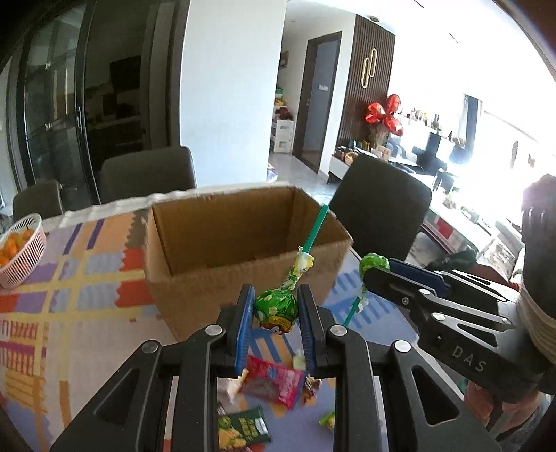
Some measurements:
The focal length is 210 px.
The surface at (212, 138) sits 4.0 ft from the camera.
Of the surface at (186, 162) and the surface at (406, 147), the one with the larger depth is the surface at (406, 147).
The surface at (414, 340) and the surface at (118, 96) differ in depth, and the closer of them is the surface at (414, 340).
